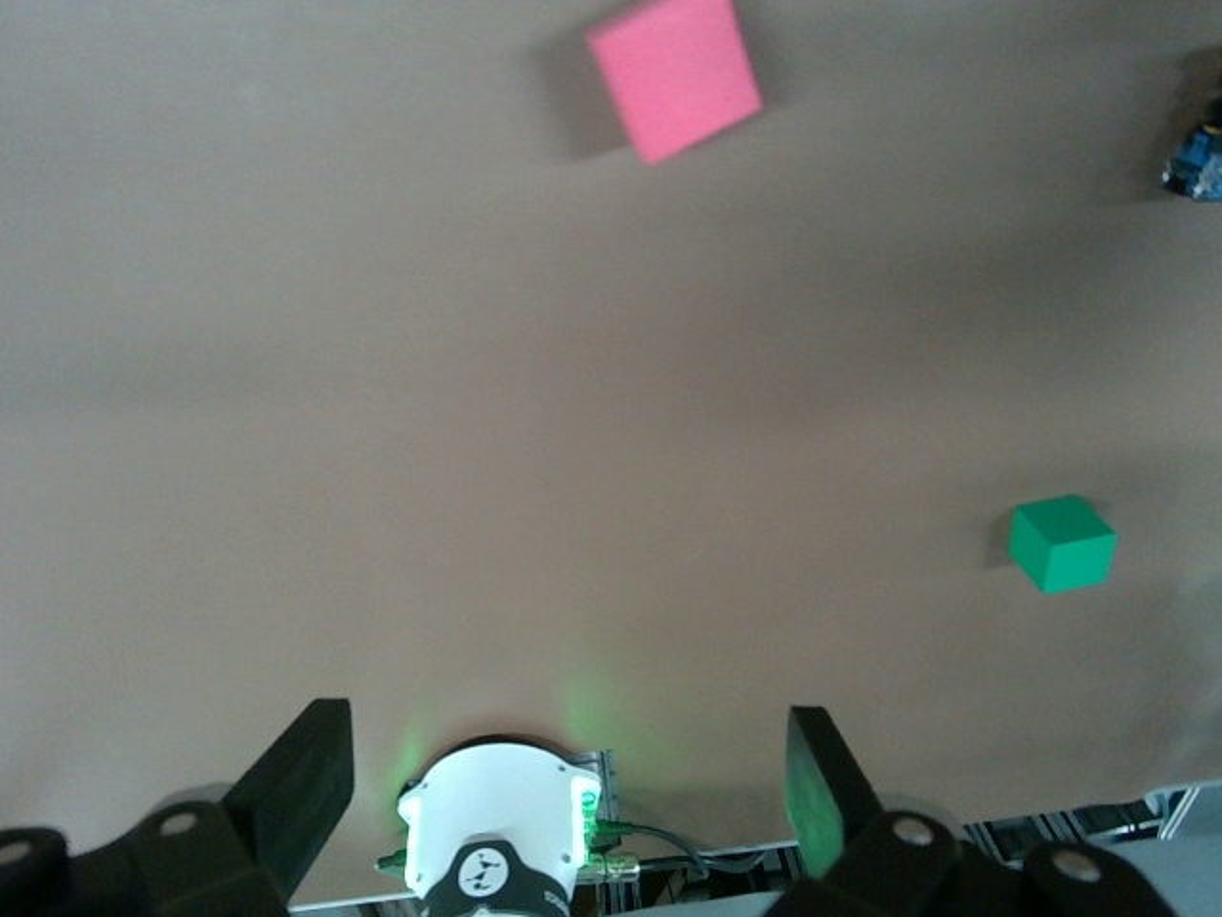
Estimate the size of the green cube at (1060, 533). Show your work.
Physical size ≈ 6.9 cm
Edges: (1055, 499), (1070, 589)
Apparent size = √((1070 - 1055)² + (589 - 499)²) = 91 px
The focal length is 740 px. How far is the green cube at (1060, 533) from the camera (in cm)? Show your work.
Depth = focal length × physical size / apparent size = 740 × 6.9 / 91 = 56.1 cm
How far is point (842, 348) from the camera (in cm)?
48.6
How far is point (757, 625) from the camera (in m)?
0.620
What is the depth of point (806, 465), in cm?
53.5
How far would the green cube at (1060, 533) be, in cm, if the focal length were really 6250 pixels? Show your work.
Depth = focal length × physical size / apparent size = 6250 × 6.9 / 91 = 473.9 cm
